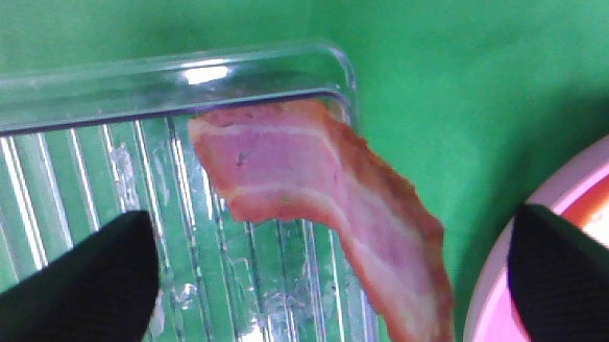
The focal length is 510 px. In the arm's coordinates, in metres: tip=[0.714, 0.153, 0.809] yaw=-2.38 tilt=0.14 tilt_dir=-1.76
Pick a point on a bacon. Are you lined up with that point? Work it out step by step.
Bacon: at (284, 162)
Where the gripper would land: (307, 146)
Gap right in the picture ≈ -0.008 m
Gap up in the picture ≈ -0.007 m
Picture right, in the arm's axes = (cos(yaw), sin(yaw)) = (cos(-2.38), sin(-2.38)) = (-0.724, -0.690)
Picture up, in the arm's axes = (-sin(yaw), cos(yaw)) = (0.690, -0.724)
Move = gap right × picture right + gap up × picture up = -0.008 × (-0.724, -0.690) + (-0.007) × (0.690, -0.724) = (0.001, 0.011) m
New position = tip + move = (0.714, 0.153) + (0.001, 0.011) = (0.715, 0.164) m
Distance to move = √(0.001² + 0.011²) = 0.011 m
Lined up (within 0.02 m)? 0.011 < 0.02, so yes
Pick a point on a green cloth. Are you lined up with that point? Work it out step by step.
Green cloth: at (494, 10)
Where the gripper would land: (307, 146)
Gap right in the picture ≈ 0.070 m
Gap up in the picture ≈ 0.047 m
Picture right, in the arm's axes = (cos(yaw), sin(yaw)) = (cos(-2.38), sin(-2.38)) = (-0.724, -0.690)
Picture up, in the arm's axes = (-sin(yaw), cos(yaw)) = (0.690, -0.724)
Move = gap right × picture right + gap up × picture up = 0.070 × (-0.724, -0.690) + 0.047 × (0.690, -0.724) = (-0.018, -0.082) m
New position = tip + move = (0.714, 0.153) + (-0.018, -0.082) = (0.696, 0.071) m
Distance to move = √((-0.018)² + (-0.082)²) = 0.084 m
Lined up (within 0.02 m)? 0.084 ≥ 0.02, so no
